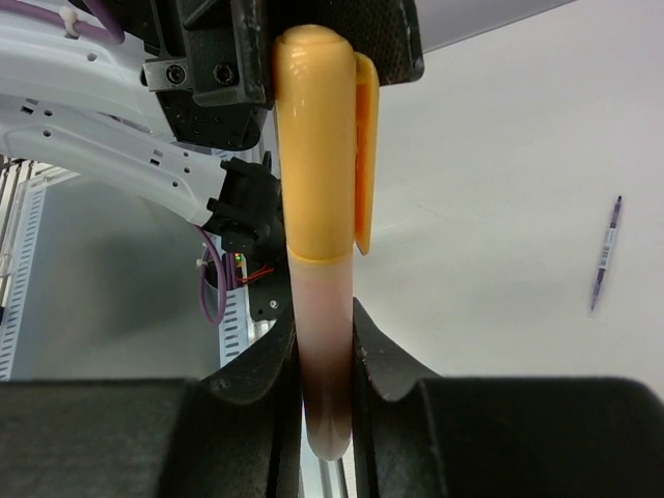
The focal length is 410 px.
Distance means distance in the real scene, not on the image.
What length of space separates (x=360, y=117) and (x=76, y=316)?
658mm

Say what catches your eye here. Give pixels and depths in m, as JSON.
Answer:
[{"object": "dark pen", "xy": [604, 254], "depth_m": 0.425}, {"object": "pale orange pen", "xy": [324, 399], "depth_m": 0.109}, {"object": "orange-yellow cap", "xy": [316, 145], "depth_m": 0.075}]

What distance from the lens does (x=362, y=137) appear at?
77 mm

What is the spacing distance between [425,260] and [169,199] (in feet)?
0.948

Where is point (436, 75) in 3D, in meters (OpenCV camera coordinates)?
(0.155, -0.255, 0.589)

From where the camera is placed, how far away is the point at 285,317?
121 millimetres

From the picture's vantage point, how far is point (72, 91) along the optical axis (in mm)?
264

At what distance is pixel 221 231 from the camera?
42.0cm

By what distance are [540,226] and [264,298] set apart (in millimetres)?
336

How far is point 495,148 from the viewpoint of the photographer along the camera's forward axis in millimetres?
513

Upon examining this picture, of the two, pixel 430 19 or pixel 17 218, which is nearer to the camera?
pixel 430 19

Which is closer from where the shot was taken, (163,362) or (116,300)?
(163,362)

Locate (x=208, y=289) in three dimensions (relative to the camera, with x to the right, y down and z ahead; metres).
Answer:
(-0.166, 0.054, 0.552)

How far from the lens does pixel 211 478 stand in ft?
0.134

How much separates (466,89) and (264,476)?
59.7 centimetres

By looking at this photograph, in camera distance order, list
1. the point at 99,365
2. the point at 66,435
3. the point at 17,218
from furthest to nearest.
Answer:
the point at 17,218 > the point at 99,365 > the point at 66,435

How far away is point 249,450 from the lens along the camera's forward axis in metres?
0.056

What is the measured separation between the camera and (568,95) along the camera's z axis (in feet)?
1.689
